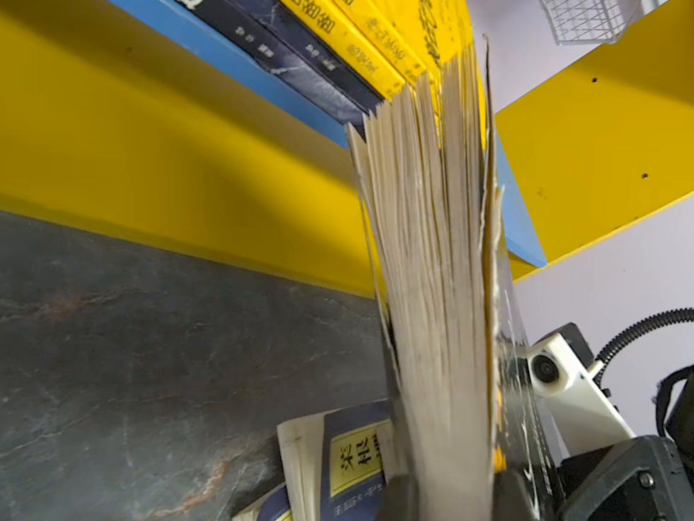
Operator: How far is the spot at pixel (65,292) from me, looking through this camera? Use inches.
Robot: about 10.7 inches
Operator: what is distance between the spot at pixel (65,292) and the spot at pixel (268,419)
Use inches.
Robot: about 5.3 inches
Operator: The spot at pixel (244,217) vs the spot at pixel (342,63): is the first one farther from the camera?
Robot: yes
